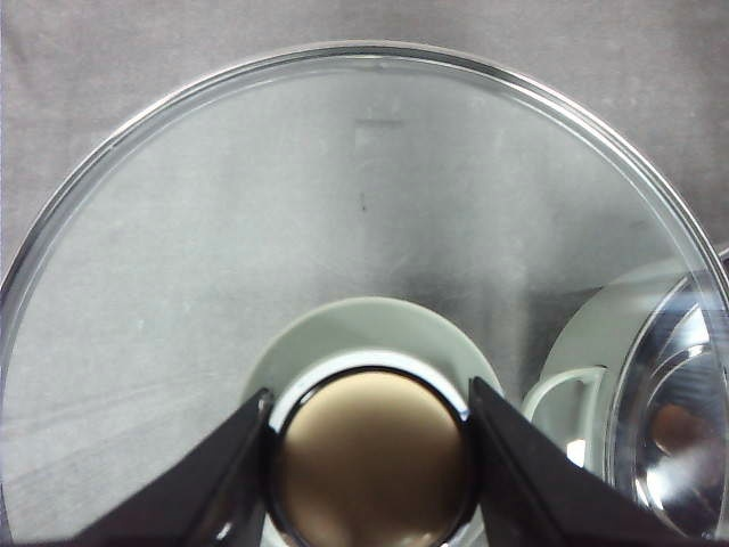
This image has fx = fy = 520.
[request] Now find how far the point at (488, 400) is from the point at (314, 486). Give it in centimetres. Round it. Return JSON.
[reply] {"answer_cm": 4}
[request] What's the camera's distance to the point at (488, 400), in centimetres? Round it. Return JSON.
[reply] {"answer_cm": 10}
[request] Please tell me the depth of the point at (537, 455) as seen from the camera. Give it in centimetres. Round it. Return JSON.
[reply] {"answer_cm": 8}
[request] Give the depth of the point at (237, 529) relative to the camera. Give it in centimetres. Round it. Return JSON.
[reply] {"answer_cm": 8}
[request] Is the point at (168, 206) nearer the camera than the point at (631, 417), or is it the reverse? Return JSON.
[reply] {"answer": "point at (631, 417)"}
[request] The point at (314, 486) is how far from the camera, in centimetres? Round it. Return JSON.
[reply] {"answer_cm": 9}
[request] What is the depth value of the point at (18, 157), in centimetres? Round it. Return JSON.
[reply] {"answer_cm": 43}
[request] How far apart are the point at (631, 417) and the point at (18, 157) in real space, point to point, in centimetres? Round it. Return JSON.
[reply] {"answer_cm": 48}
